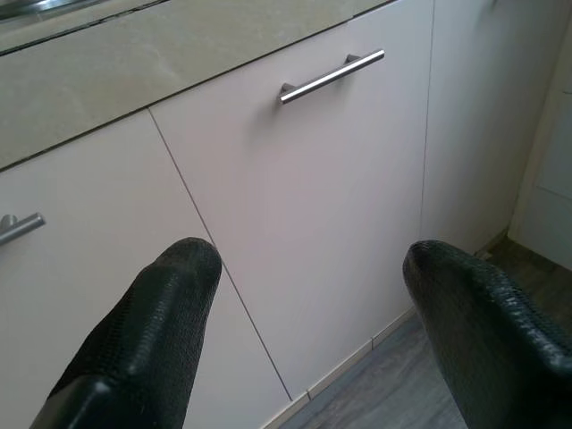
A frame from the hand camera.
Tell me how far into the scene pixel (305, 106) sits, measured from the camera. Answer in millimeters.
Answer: 423 millimeters
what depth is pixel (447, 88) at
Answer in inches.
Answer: 22.3 inches
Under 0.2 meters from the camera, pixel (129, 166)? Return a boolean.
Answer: false
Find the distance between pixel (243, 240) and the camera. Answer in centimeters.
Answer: 47.1 centimeters
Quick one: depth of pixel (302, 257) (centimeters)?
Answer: 55.9 centimeters
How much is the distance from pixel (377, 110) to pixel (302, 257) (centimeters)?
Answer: 24.1 centimeters
